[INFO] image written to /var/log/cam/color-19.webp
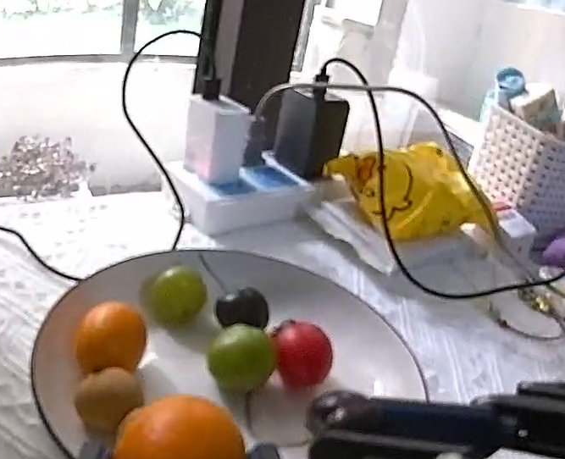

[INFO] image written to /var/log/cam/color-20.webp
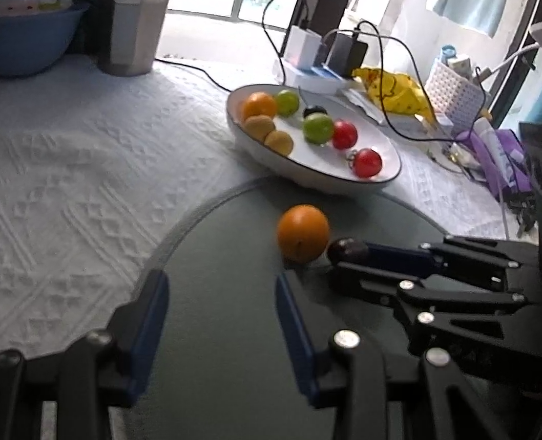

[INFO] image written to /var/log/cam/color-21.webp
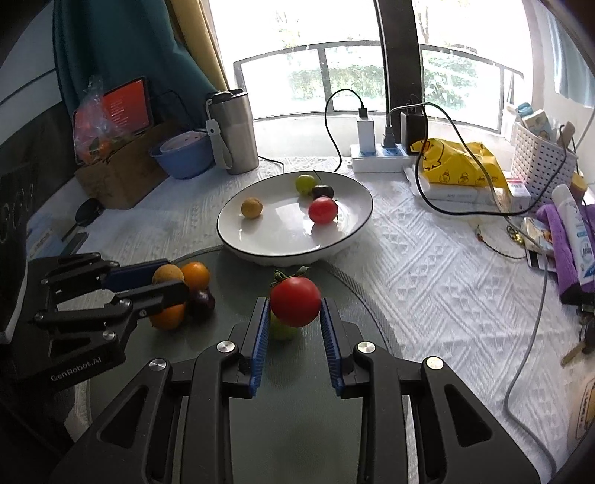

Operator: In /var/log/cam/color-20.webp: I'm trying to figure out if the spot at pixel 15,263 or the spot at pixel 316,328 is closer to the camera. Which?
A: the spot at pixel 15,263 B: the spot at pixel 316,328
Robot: B
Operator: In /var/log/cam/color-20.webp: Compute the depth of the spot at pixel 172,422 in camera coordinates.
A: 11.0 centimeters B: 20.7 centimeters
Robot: A
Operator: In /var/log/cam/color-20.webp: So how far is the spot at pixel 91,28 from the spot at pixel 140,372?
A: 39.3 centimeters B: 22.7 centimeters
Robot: A
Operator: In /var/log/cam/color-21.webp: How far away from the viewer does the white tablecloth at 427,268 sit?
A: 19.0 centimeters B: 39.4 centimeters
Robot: A
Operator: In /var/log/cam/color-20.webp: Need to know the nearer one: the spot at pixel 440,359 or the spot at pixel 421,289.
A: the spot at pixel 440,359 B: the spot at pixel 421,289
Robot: A
